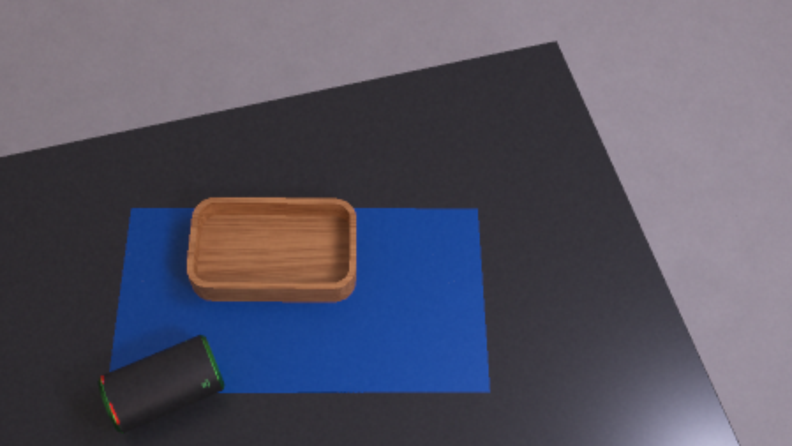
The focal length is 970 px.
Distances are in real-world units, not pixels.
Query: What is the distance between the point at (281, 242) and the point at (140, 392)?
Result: 25 centimetres
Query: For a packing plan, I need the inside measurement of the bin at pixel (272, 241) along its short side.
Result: 10 centimetres
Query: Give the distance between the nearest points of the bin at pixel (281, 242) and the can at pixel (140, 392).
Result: 6 centimetres
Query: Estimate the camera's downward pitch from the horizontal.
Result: 62°
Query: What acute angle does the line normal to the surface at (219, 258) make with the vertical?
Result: 0°
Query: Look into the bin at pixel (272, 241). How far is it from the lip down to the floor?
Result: 3 centimetres
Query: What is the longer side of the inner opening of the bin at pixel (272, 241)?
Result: 18 centimetres
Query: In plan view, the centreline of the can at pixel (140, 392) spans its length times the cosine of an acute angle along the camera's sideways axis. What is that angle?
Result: 26°
